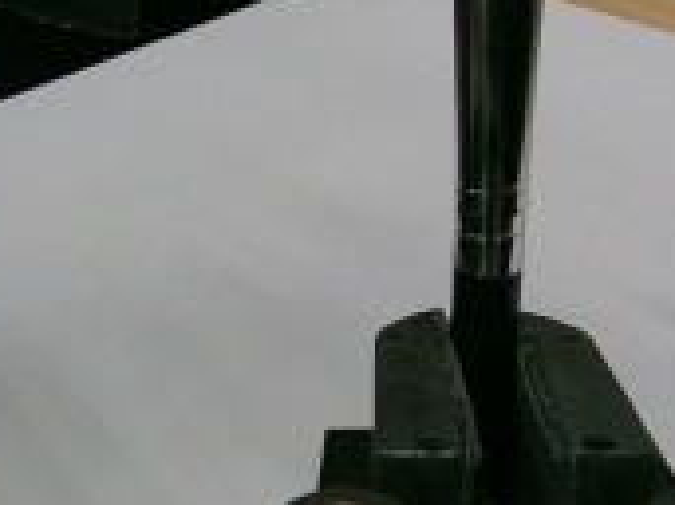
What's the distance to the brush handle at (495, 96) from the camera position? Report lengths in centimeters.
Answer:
~7.4 cm.
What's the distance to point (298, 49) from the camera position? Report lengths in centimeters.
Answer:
~51.3 cm.
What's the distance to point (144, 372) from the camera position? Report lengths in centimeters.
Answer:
~30.3 cm.
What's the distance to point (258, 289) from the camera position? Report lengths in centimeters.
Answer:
~33.4 cm.
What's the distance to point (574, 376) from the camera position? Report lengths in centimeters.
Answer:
~8.0 cm.
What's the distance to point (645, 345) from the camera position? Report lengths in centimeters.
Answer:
~28.0 cm.
